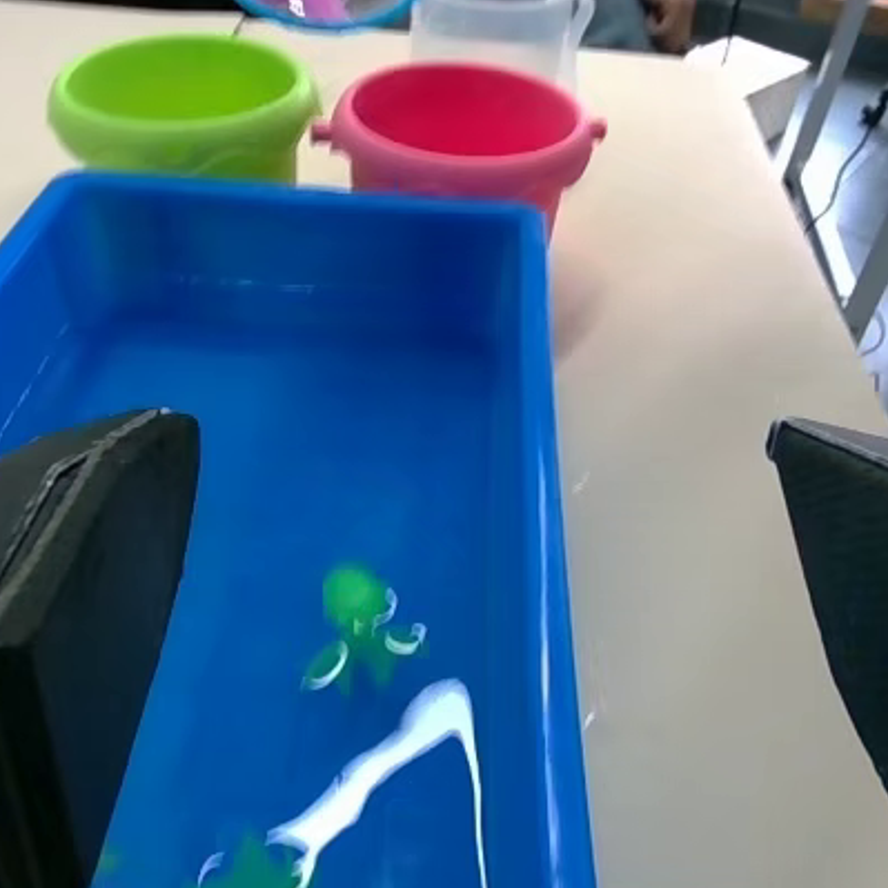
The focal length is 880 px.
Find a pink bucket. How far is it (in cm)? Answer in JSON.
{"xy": [428, 125], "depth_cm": 42.5}
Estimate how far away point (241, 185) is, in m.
0.352
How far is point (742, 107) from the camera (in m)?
0.659
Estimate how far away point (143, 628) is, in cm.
7.7
